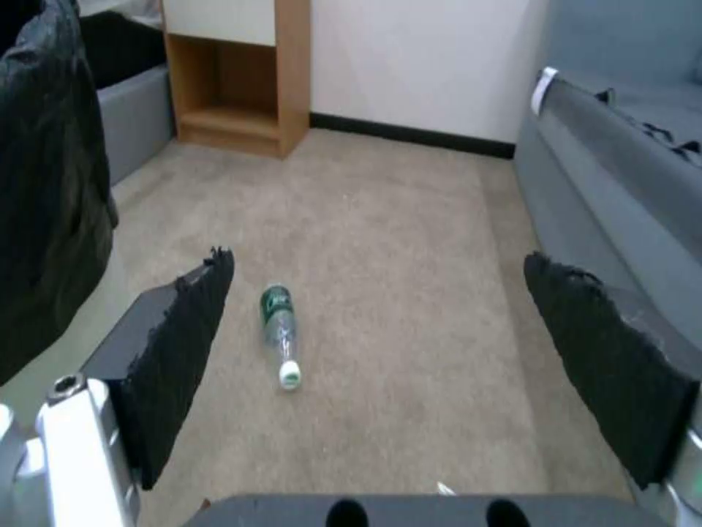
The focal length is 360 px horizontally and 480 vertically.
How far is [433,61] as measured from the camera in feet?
4.310

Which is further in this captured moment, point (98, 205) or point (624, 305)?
point (98, 205)

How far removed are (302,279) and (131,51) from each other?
829 millimetres

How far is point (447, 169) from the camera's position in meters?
1.276

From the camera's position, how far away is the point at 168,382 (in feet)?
0.278

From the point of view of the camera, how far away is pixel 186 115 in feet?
4.150

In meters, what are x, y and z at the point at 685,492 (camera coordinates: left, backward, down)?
(-0.064, -0.068, 0.032)

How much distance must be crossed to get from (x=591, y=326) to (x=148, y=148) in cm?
130.1

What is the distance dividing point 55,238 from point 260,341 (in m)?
0.393

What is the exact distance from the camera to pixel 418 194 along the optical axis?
111.3 centimetres

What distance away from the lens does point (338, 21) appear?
1318 mm

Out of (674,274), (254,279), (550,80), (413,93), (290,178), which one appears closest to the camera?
(674,274)

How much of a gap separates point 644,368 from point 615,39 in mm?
1309

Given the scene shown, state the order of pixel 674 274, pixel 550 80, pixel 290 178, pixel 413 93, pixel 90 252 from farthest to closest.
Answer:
1. pixel 413 93
2. pixel 290 178
3. pixel 550 80
4. pixel 674 274
5. pixel 90 252

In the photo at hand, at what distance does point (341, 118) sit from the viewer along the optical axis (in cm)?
145.8

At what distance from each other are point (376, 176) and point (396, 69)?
0.388 metres

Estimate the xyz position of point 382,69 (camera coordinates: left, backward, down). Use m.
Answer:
(-0.117, -1.357, -0.561)

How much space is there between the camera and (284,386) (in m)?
0.553

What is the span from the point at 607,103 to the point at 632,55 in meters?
0.540

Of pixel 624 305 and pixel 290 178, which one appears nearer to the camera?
pixel 624 305

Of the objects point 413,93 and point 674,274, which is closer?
point 674,274

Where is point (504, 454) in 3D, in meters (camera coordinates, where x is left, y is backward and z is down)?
(-0.223, -0.518, 0.207)

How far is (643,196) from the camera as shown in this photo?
0.517 meters
